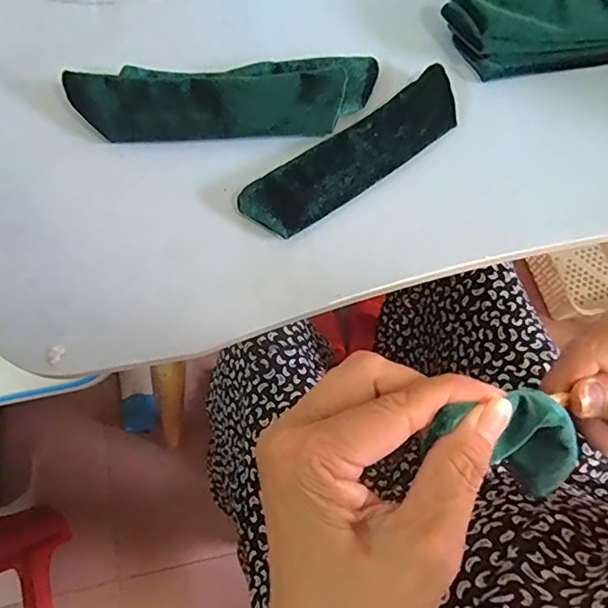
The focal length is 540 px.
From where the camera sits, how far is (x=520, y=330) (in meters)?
0.543

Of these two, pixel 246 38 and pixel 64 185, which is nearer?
pixel 64 185

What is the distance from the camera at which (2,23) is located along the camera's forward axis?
37.1 cm

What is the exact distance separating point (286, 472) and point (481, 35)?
33.5cm

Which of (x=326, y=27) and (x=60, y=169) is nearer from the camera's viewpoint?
(x=60, y=169)

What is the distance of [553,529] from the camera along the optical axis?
1.021 ft

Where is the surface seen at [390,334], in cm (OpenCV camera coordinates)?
(11.3, 3.9, 69.6)

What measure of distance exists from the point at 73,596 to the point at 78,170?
78.4cm

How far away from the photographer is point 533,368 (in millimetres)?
519

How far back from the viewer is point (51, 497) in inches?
35.43

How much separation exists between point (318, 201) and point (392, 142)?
6.7cm

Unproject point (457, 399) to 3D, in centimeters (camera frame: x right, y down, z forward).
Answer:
(5.6, 3.5, 19.6)

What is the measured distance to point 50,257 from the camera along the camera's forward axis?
0.328m

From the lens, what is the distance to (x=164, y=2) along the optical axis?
1.283 feet

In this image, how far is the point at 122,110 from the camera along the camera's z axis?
345mm

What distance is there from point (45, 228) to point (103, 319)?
71 millimetres

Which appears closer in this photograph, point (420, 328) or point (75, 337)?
point (75, 337)

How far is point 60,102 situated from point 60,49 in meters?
0.047

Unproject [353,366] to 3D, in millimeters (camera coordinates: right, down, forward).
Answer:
(19, 24, 205)

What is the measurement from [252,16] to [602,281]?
2.998ft

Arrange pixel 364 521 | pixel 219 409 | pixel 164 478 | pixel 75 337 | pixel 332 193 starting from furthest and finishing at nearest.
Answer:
pixel 164 478, pixel 219 409, pixel 332 193, pixel 75 337, pixel 364 521

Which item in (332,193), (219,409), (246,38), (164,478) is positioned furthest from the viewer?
(164,478)

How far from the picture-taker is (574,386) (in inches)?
10.41
